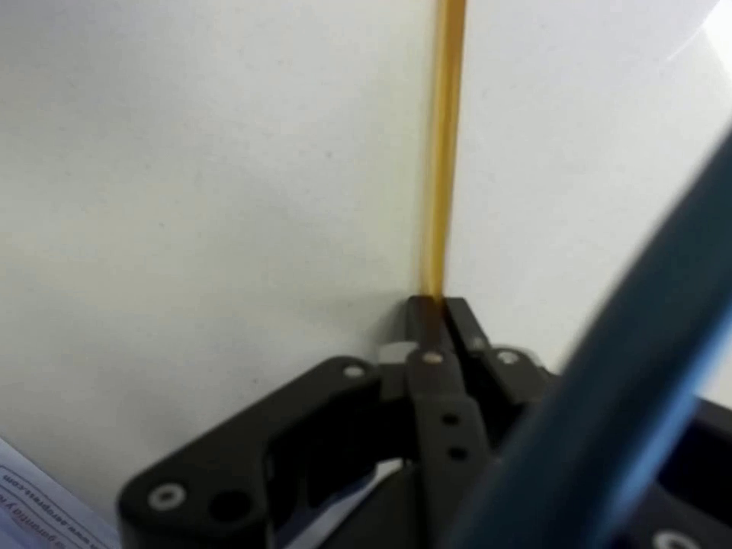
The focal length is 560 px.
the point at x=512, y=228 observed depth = 17 cm.
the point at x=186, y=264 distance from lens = 16 cm.
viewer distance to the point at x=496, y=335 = 18 cm.
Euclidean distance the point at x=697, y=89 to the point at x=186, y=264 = 16 cm.
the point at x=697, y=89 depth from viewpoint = 17 cm.
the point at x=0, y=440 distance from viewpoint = 17 cm.
